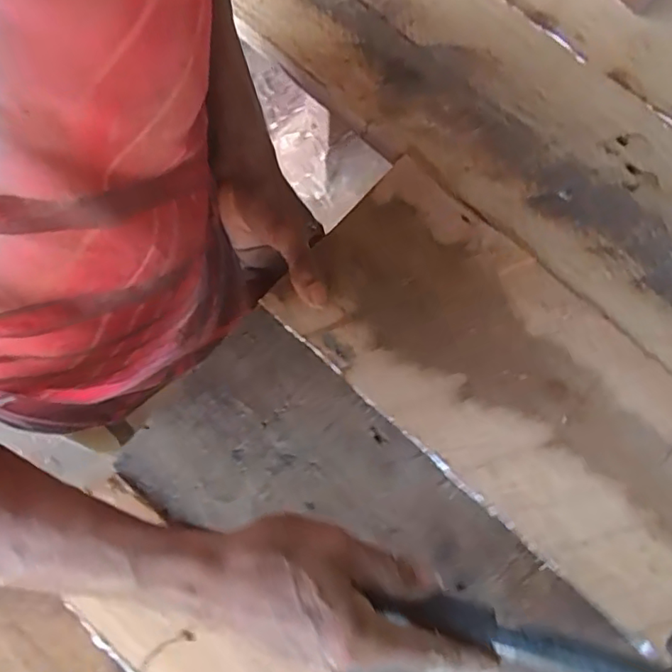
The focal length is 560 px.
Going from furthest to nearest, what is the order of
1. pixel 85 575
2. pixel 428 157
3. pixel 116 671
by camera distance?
pixel 428 157 > pixel 116 671 > pixel 85 575

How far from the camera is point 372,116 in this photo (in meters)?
0.51

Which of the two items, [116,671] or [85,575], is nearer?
[85,575]

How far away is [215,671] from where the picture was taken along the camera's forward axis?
392mm

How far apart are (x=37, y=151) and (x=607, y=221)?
0.46 meters

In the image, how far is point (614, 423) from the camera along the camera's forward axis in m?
0.46

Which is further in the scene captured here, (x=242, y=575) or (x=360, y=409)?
(x=360, y=409)

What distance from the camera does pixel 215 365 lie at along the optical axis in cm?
45.3

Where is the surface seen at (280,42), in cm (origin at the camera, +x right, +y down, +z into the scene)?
(-5.4, -27.5, 53.5)

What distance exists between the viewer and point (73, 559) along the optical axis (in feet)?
0.88

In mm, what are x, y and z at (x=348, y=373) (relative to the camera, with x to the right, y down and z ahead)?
(9, 32, 457)

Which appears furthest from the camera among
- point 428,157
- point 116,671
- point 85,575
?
point 428,157

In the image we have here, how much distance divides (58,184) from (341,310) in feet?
0.89

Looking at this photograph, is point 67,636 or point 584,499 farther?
point 584,499

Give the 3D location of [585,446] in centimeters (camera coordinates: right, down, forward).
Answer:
(19.7, 9.0, 45.2)

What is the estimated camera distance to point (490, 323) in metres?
0.48

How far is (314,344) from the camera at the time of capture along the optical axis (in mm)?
460

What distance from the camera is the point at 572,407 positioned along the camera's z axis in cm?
45.8

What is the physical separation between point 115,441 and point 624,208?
606mm

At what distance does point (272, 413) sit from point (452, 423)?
0.15 m

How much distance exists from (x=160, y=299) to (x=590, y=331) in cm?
34.7

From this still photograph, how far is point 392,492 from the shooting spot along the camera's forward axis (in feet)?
1.44

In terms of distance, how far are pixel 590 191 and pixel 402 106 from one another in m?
0.18
